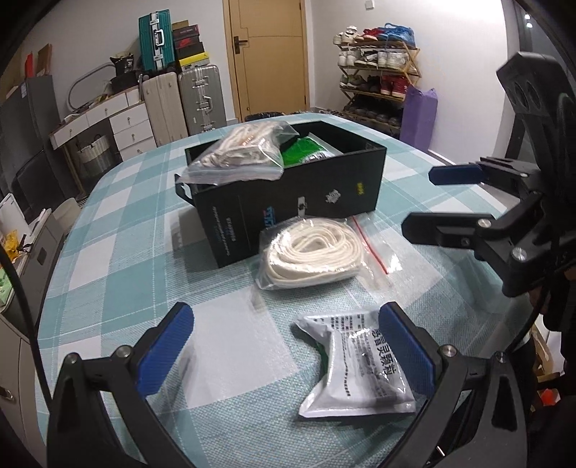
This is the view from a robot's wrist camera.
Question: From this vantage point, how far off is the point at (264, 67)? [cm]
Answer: That's 187.0 centimeters.

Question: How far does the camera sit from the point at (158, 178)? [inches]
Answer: 13.2 inches.

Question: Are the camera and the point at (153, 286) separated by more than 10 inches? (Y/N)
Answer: N.

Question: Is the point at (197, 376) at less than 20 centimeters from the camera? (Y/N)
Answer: Y.

